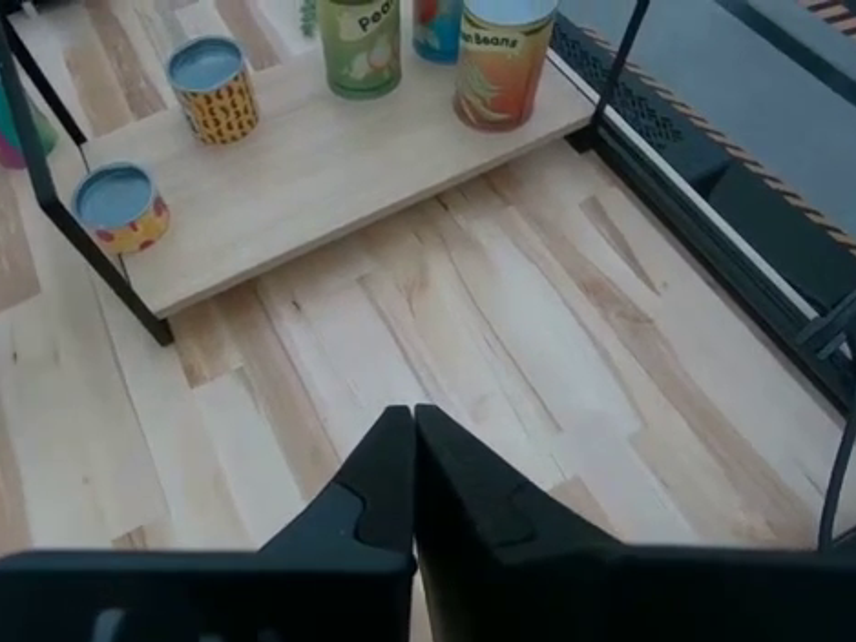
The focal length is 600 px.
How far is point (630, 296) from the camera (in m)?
0.462
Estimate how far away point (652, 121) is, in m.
0.899
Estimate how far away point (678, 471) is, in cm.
40.0
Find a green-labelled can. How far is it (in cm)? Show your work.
Location: (375, 61)
Opposite edges: (323, 49), (400, 49)
Size in pixels = 400 − 323 = 77 px
True size ≈ 6.3 cm
Distance from the camera = focal length × true size ÷ size in pixels = 600 × 6.3 ÷ 77 = 49.1 cm
